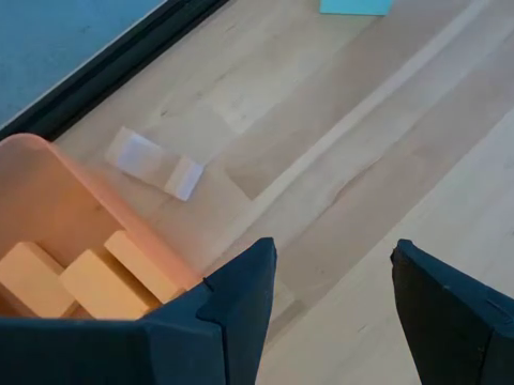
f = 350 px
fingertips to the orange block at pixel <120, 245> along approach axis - 4.5 inches
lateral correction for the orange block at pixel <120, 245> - left
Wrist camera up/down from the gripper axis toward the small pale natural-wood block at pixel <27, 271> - down
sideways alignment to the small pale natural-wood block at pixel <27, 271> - 8.2 inches left
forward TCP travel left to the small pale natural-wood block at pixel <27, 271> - 4.6 inches
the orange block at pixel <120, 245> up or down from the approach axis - down
